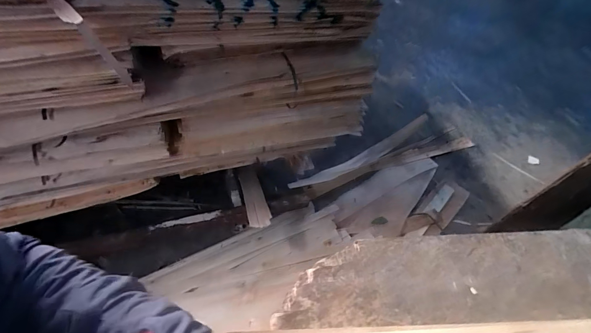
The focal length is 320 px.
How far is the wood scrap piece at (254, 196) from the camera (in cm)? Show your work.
Endpoints: (247, 166), (262, 227)
Physical span ≈ 25.5 cm
Span in pixels = √((262 - 247)² + (227 - 166)²) = 63 px
Distance = focal length · physical span / span in pixels = 320 · 25.5 / 63 = 129.5 cm
